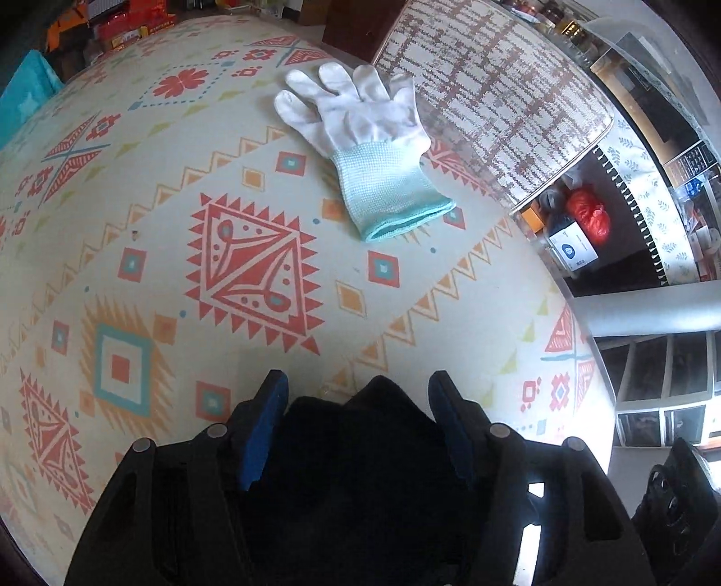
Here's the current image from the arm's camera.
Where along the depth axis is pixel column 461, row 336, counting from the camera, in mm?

Around 158 mm

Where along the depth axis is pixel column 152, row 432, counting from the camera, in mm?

Around 99 mm

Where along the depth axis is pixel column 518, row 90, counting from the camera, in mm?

Around 295 mm

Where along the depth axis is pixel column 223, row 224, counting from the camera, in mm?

Around 136 mm

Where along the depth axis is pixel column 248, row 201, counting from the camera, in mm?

Around 143 mm

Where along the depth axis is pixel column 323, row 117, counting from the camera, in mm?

Around 154 mm

